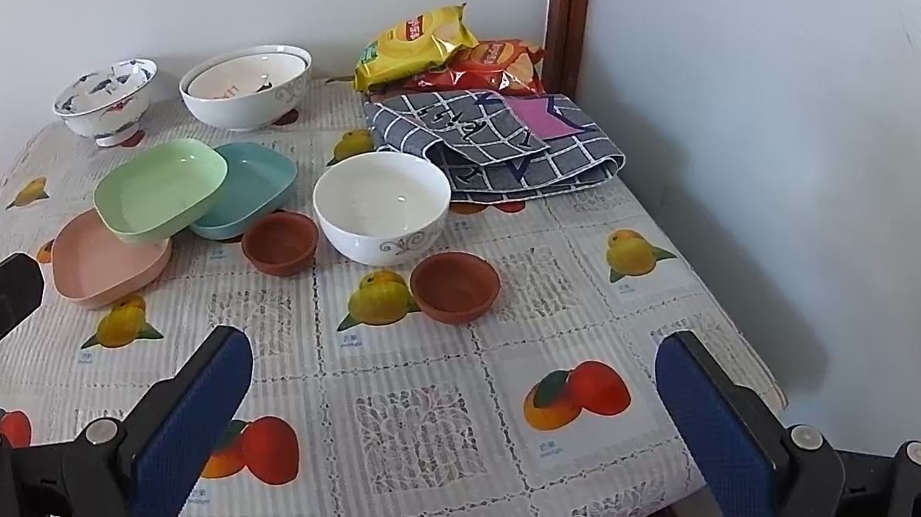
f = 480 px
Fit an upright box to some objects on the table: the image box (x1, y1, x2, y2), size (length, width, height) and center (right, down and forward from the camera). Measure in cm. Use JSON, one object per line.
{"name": "brown clay bowl", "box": [410, 252, 501, 325], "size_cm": [6.8, 6.7, 3.0], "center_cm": [-0.6, 3.0, 39.3]}
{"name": "brown clay bowl", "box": [241, 211, 319, 277], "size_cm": [7.0, 6.8, 2.7], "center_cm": [-16.4, -0.4, 41.7]}

